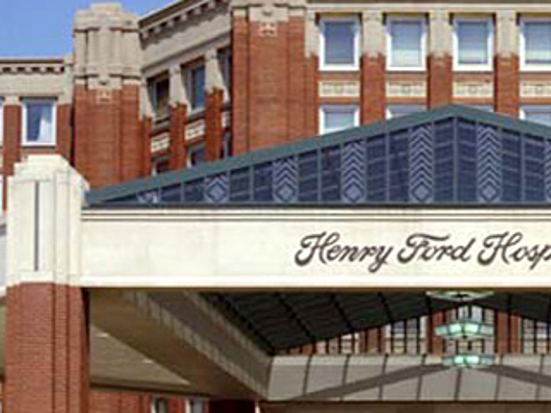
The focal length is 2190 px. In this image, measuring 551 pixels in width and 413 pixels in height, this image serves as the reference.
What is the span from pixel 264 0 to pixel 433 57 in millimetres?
5916

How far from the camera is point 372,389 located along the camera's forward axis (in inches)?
2672

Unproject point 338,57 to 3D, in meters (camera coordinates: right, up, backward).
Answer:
(2.12, 5.03, -74.26)

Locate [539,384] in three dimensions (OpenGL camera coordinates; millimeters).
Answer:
(8213, -5555, -67957)

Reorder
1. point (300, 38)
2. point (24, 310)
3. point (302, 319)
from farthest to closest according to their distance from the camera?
1. point (300, 38)
2. point (302, 319)
3. point (24, 310)

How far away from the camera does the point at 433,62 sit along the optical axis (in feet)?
241

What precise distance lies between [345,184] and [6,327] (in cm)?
759

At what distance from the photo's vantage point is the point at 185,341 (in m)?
49.4

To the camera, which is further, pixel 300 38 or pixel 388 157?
pixel 300 38

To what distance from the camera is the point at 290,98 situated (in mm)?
73322

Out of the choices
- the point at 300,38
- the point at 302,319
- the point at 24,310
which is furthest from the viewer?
the point at 300,38

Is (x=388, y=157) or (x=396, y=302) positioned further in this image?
(x=396, y=302)

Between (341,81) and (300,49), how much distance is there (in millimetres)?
1867

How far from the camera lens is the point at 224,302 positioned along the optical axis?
52.7 metres

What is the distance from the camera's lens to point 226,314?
54.4 m

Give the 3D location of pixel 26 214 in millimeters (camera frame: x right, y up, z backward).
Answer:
(-4591, -147, -41276)

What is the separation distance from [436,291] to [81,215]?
24.9 feet

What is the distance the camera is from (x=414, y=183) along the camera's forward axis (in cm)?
4166

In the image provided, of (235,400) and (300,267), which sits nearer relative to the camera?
(300,267)

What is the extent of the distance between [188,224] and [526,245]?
634 centimetres

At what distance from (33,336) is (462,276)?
8025mm

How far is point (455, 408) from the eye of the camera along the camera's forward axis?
226 ft

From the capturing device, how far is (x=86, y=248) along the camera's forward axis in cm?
4161
